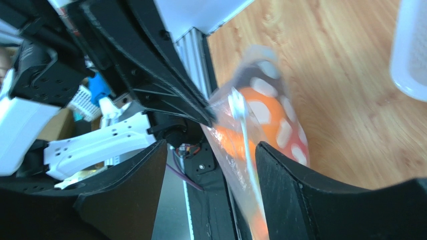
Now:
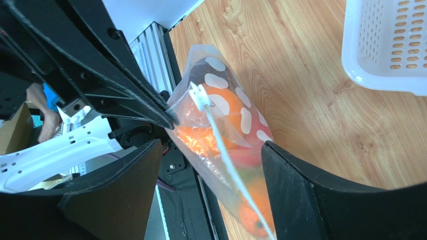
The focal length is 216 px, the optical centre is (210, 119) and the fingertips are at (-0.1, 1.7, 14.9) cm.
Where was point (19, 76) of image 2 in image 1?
[76, 69]
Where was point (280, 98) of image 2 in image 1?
[317, 107]
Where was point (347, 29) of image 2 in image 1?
[399, 38]
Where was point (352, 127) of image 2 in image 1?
[397, 142]
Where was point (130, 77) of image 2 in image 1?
[177, 76]
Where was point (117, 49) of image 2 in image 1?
[167, 49]
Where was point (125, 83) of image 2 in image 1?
[171, 81]
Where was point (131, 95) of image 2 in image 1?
[176, 93]
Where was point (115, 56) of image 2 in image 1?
[165, 55]
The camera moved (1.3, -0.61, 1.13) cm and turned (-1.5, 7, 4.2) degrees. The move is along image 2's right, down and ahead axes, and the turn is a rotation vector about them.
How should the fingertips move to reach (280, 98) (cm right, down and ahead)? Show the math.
In image 1: (317, 107)
Lens distortion: small
With the camera's turn undone = (317, 107) rotated by (1.5, -7, -4.2) degrees = (285, 96)
Disparity in x = 285 - 280 = 5 px, too small to triangulate
Depth: about 37.6 cm
Right of the camera = (x - centre x) * depth / focal length = (280 - 210) * 37.6 / 216 = 12.2 cm
Down from the camera = (y - centre y) * depth / focal length = (98 - 119) * 37.6 / 216 = -3.7 cm
Offset = (right, down, depth) - fingertips = (12.2, -3.7, 37.6) - (-0.1, 1.7, 14.9) = (12.3, -5.4, 22.7) cm
Between the fingers? no
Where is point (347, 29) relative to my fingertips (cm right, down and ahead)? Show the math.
In image 1: (399, 38)
Lens distortion: small
With the camera's turn undone = (399, 38) rotated by (1.5, -7, -4.2) degrees = (352, 27)
Disparity in x = 352 - 347 = 5 px, too small to triangulate
Depth: about 23.1 cm
Right of the camera: about 14.9 cm
Down from the camera: about -9.8 cm
Offset = (right, down, depth) - fingertips = (14.9, -9.8, 23.1) - (-0.1, 1.7, 14.9) = (15.0, -11.5, 8.2) cm
Between the fingers? no
